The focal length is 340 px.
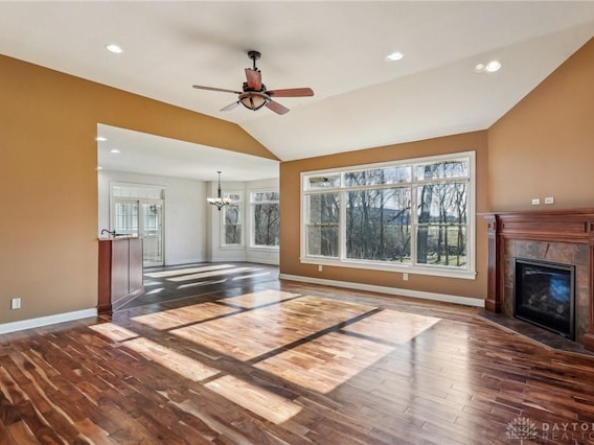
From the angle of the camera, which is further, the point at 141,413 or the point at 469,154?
the point at 469,154

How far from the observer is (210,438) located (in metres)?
2.08

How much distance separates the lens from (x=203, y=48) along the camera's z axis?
377 cm

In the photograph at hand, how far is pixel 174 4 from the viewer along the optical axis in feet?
9.85

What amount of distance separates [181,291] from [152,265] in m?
4.20

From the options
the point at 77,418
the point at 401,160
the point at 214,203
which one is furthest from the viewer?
the point at 214,203

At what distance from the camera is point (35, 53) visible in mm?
3907

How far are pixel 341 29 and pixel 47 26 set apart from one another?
9.79 ft

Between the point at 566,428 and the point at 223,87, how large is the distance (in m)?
5.04

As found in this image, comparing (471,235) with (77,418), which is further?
(471,235)

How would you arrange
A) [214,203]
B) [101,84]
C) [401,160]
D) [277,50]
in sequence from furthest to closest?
[214,203] → [401,160] → [101,84] → [277,50]

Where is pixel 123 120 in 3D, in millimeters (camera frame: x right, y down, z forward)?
(-2604, -1531, 5002)

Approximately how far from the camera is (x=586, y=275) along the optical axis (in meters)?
3.68

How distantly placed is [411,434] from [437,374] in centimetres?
100

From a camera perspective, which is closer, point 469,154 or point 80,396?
point 80,396

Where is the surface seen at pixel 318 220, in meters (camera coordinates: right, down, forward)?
(0.47, -0.03, 7.55)

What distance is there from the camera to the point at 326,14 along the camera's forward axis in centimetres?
318

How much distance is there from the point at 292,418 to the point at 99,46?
4.22m

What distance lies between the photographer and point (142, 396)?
8.41 ft

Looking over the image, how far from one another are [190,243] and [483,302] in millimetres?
8561

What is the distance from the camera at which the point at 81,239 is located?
4611 mm

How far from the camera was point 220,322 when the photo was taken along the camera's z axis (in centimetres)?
449

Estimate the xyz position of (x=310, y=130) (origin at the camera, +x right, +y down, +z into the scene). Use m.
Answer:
(0.24, -1.77, 6.46)
